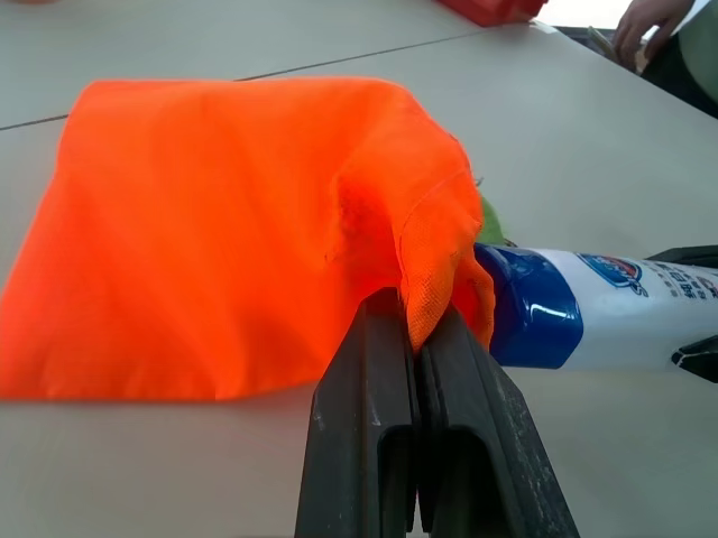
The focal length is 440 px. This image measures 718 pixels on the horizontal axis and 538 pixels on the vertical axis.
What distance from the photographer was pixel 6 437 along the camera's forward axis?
12.2 centimetres

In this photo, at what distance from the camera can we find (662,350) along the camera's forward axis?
0.476 feet

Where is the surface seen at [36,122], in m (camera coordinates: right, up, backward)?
(-0.157, 0.072, -0.212)

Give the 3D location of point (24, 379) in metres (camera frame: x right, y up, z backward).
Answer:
(-0.101, -0.033, -0.131)

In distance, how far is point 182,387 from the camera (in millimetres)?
142

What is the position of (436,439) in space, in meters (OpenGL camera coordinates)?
(0.011, -0.024, -0.062)

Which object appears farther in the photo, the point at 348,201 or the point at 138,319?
the point at 138,319

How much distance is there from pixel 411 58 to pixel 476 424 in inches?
15.58

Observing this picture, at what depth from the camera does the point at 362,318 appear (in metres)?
0.076

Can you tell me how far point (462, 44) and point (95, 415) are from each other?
1.566ft

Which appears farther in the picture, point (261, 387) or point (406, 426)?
point (261, 387)

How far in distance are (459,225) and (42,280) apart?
14.3cm

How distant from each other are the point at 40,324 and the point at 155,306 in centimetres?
3.4

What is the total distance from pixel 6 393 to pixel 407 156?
0.438ft

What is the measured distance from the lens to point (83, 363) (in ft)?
0.452

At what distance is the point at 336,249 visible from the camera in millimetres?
103

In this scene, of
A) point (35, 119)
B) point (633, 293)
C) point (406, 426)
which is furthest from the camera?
point (35, 119)

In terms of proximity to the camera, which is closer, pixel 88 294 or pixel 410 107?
pixel 410 107

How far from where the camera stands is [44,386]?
0.434 ft

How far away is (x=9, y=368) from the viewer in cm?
13.1

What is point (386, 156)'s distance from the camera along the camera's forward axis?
0.311ft

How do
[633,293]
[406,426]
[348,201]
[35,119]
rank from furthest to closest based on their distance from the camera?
[35,119], [633,293], [348,201], [406,426]

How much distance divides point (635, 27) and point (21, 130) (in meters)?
1.000
